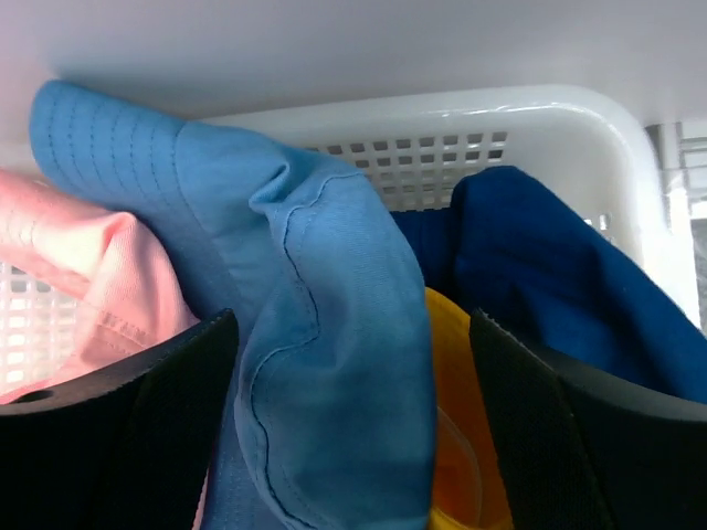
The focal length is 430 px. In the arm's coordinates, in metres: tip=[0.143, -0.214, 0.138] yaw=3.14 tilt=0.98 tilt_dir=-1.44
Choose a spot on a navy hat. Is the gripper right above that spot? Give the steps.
Navy hat: at (552, 265)
Spot straight below the gripper: (354, 316)
Offset right in the image: about 0.070 m
Offset up in the image: about 0.018 m
Image right, in the arm's axes = (cos(yaw), sin(yaw)) = (cos(3.14), sin(3.14)) = (-1.000, 0.002)
Image up, in the arm's axes = (-sin(yaw), cos(yaw)) = (-0.002, -1.000)
Move = offset right * image right + offset up * image up = 0.070 * (-1.000, 0.002) + 0.018 * (-0.002, -1.000) = (-0.070, -0.018) m
New position = tip + move = (0.143, -0.214) + (-0.070, -0.018) = (0.073, -0.232) m
Length of the move = sqrt((-0.070)^2 + (-0.018)^2) = 0.072 m
Lined up (within 0.02 m)? 0.072 >= 0.02, so no
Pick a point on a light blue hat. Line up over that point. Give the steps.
Light blue hat: at (309, 243)
Spot straight below the gripper: (354, 316)
Offset right in the image: about -0.009 m
Offset up in the image: about 0.023 m
Image right, in the arm's axes = (cos(yaw), sin(yaw)) = (cos(3.14), sin(3.14)) = (-1.000, 0.002)
Image up, in the arm's axes = (-sin(yaw), cos(yaw)) = (-0.002, -1.000)
Move = offset right * image right + offset up * image up = -0.009 * (-1.000, 0.002) + 0.023 * (-0.002, -1.000) = (0.009, -0.023) m
New position = tip + move = (0.143, -0.214) + (0.009, -0.023) = (0.152, -0.237) m
Length of the move = sqrt(0.009^2 + (-0.023)^2) = 0.025 m
Lined up already (within 0.02 m)? 0.025 >= 0.02, so no
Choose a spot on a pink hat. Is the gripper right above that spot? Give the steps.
Pink hat: at (77, 275)
Spot straight below the gripper: (354, 316)
Offset right in the image: about -0.121 m
Offset up in the image: about 0.017 m
Image right, in the arm's axes = (cos(yaw), sin(yaw)) = (cos(3.14), sin(3.14)) = (-1.000, 0.002)
Image up, in the arm's axes = (-sin(yaw), cos(yaw)) = (-0.002, -1.000)
Move = offset right * image right + offset up * image up = -0.121 * (-1.000, 0.002) + 0.017 * (-0.002, -1.000) = (0.121, -0.017) m
New position = tip + move = (0.143, -0.214) + (0.121, -0.017) = (0.264, -0.231) m
Length of the move = sqrt(0.121^2 + (-0.017)^2) = 0.122 m
Lined up (within 0.02 m)? 0.122 >= 0.02, so no
